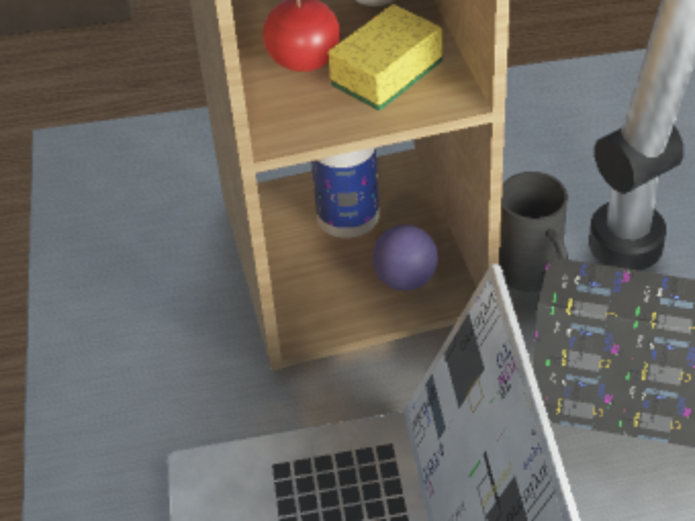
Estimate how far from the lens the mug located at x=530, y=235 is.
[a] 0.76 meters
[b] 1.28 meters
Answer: b
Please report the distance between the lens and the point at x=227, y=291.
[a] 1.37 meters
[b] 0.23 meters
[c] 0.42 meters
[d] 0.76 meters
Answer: a
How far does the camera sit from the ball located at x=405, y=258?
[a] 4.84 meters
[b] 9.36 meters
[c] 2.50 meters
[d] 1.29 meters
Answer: d
